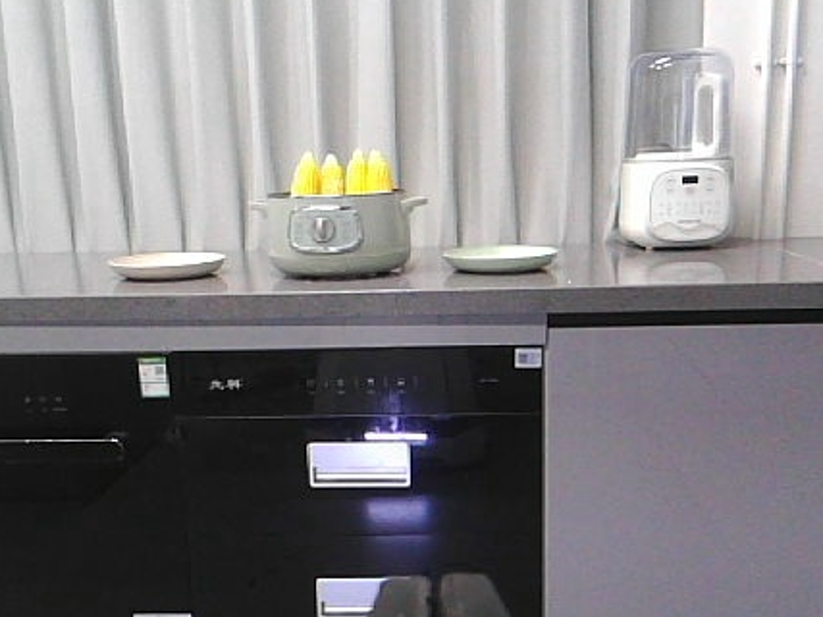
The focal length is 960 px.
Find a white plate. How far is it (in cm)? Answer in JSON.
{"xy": [157, 265], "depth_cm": 162.3}
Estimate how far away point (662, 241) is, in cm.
180.4
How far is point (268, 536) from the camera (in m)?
1.563
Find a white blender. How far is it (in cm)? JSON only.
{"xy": [675, 205], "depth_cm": 177.7}
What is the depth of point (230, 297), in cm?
144.4
